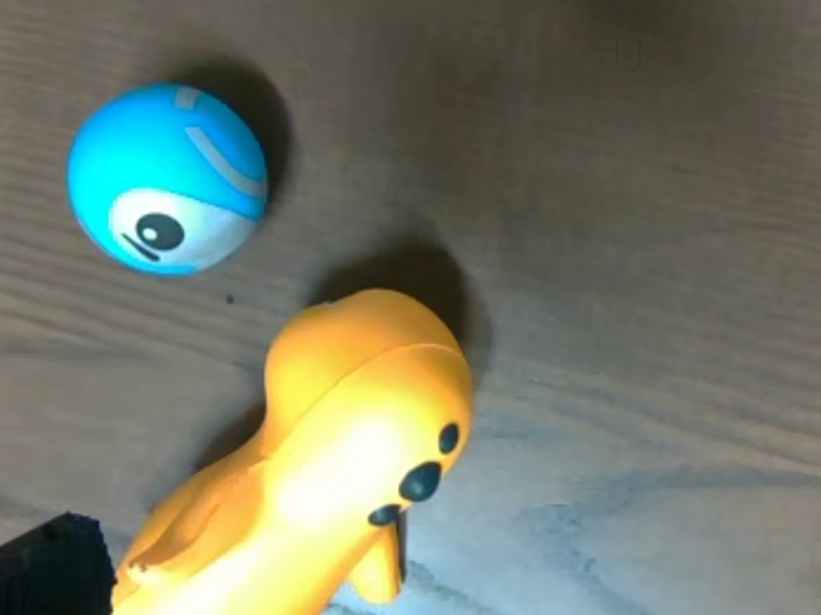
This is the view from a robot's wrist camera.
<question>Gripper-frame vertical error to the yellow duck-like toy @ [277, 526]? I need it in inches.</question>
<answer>3.1in down.</answer>
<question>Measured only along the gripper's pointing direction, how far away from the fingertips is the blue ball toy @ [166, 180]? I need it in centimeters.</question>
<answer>13.6cm.</answer>
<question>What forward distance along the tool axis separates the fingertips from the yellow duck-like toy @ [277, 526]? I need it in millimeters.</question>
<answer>88mm.</answer>
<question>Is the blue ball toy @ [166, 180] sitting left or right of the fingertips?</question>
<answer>Left.</answer>
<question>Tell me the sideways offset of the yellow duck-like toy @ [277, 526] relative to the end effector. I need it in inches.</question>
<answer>1.9in left.</answer>
